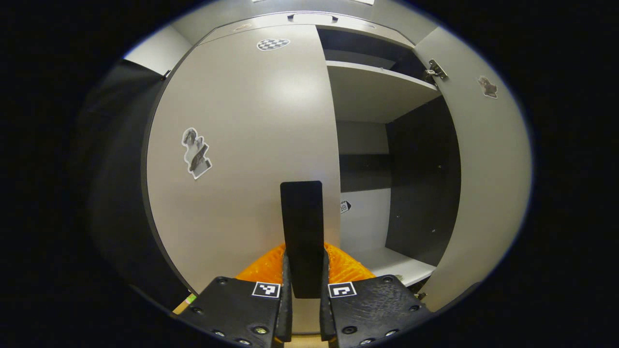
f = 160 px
In this image, the depth of the top shelf at [377, 92] is roughly 0.238 metres.
The camera is separated from the point at [308, 267] by 0.112 metres.
The range from the camera to the point at [402, 168] is 0.364 metres.
The point at [359, 108] is at a depth of 0.325 metres.
Seen from the camera, the point at [255, 191] lies at a depth of 0.142 metres.
Of the point at [318, 205] and the point at [372, 83], the more remote from the camera is the point at [372, 83].
The distance from the camera to the point at [338, 213] is 0.146 metres.
The vector from the point at [359, 108] to the top shelf at [377, 92] has a length of 0.088 metres.
